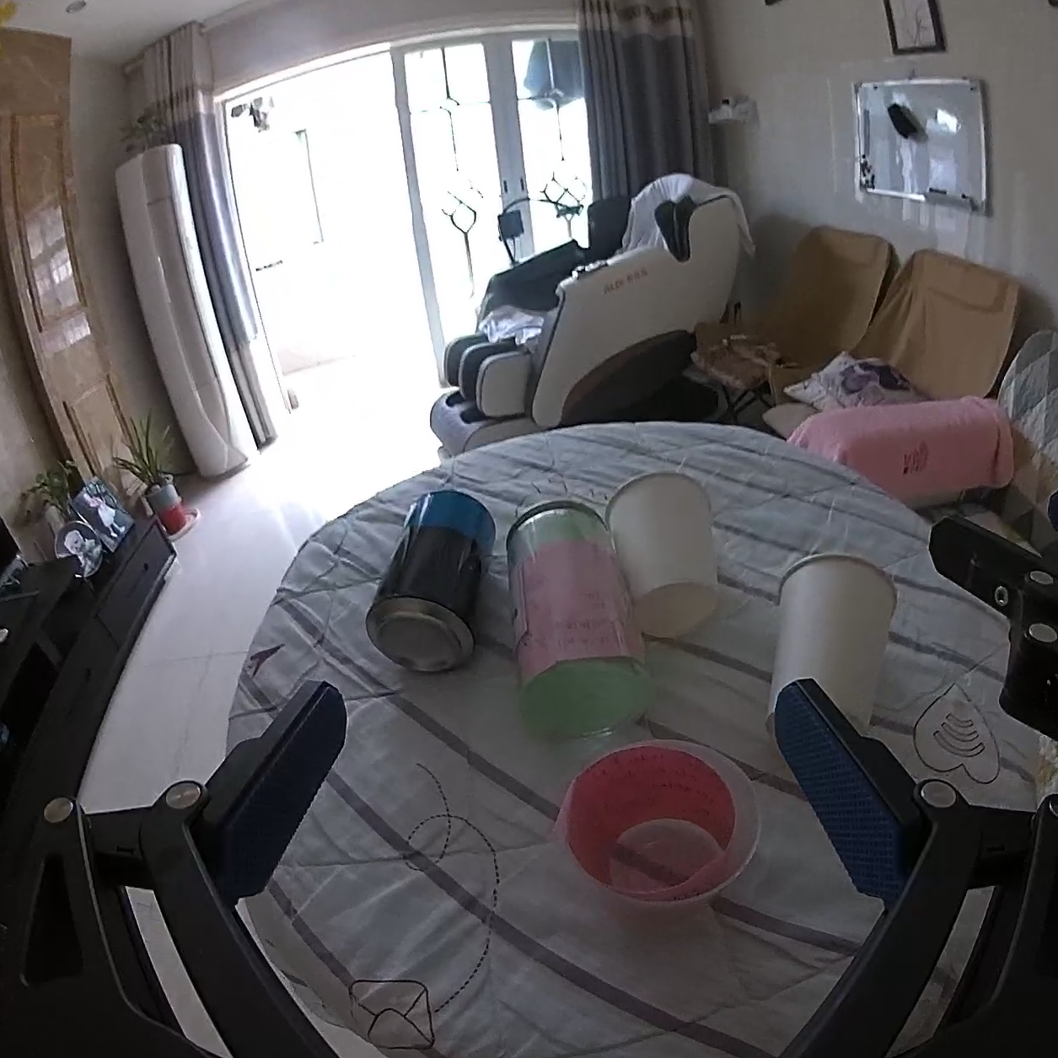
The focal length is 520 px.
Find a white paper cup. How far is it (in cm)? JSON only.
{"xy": [659, 517], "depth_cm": 31.0}
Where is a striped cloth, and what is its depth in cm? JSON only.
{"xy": [425, 913], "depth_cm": 17.8}
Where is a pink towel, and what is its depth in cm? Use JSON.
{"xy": [926, 448], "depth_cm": 81.6}
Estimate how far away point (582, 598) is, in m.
0.25
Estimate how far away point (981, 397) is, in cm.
97.0
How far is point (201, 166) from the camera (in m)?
1.57
